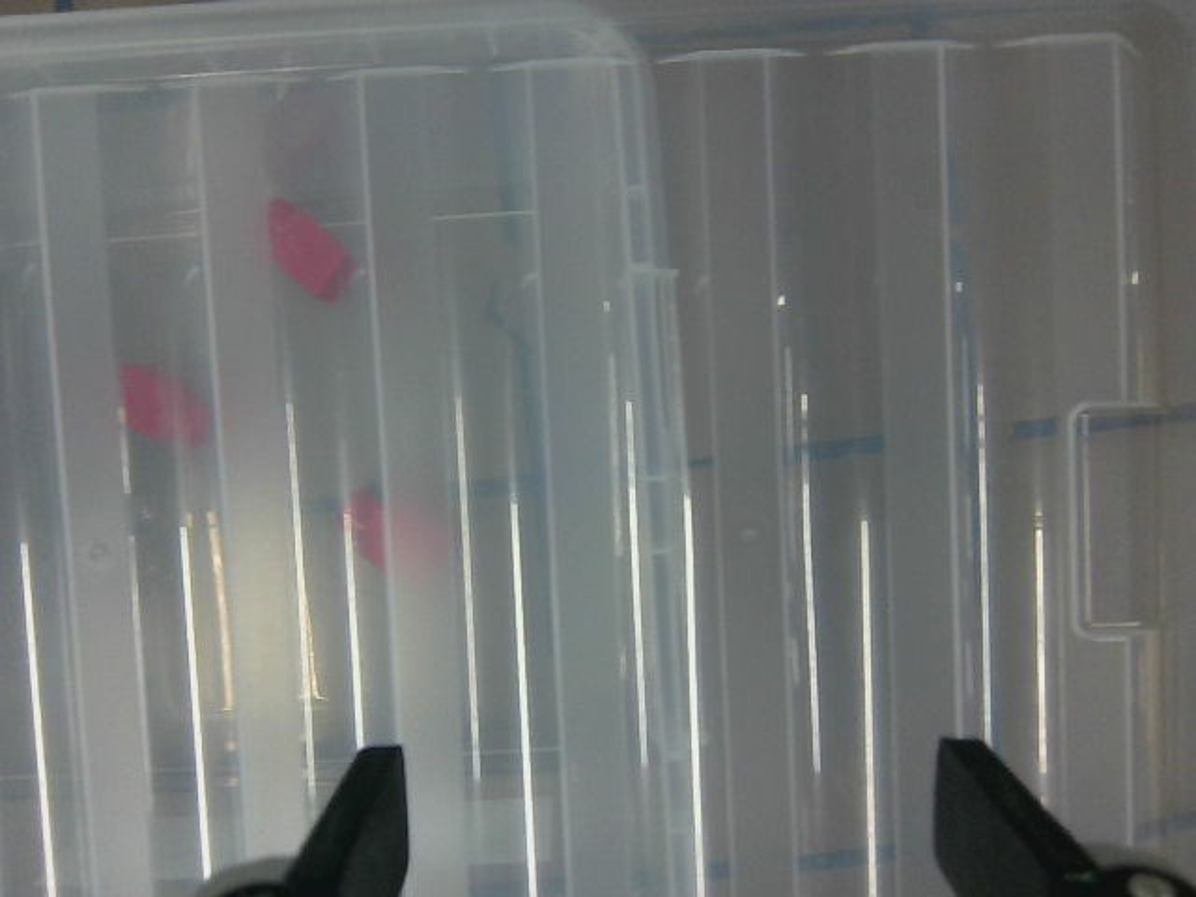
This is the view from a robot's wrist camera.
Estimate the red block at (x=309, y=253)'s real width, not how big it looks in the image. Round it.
It's about 0.02 m across.
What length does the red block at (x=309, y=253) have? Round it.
Roughly 0.04 m.
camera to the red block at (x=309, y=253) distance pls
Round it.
The depth is 0.31 m.
